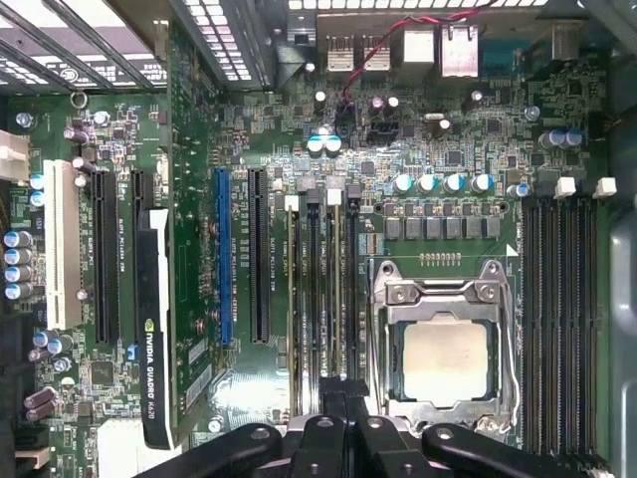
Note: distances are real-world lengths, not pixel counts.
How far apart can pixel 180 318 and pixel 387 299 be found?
0.105m

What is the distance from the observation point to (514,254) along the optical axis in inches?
8.21

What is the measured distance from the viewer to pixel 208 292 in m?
0.178

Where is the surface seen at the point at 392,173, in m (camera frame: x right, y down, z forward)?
(0.040, -0.038, 0.209)

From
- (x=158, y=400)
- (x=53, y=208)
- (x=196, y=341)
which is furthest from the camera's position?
(x=53, y=208)

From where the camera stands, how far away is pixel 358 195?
190mm

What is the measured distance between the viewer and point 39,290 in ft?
0.688

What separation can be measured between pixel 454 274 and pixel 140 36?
179 mm

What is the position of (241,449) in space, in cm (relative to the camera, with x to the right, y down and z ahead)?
(-1.9, 5.1, 9.7)

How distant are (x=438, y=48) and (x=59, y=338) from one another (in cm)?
23.9

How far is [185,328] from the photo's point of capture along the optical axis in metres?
0.150

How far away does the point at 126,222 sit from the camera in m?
0.210

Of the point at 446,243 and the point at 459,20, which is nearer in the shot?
the point at 459,20

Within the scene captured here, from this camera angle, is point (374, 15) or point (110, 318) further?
point (110, 318)

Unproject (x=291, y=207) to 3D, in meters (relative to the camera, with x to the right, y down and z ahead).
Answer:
(-0.012, -0.017, 0.184)

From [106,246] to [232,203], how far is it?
0.227 ft

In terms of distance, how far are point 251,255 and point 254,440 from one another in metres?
0.116

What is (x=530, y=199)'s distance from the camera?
8.12 inches

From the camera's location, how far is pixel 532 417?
8.17 inches

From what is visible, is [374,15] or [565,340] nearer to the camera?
[374,15]

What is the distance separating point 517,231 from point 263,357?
151 mm

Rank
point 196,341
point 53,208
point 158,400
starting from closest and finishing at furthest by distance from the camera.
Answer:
point 158,400 < point 196,341 < point 53,208

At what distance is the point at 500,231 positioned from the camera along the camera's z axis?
0.684 feet
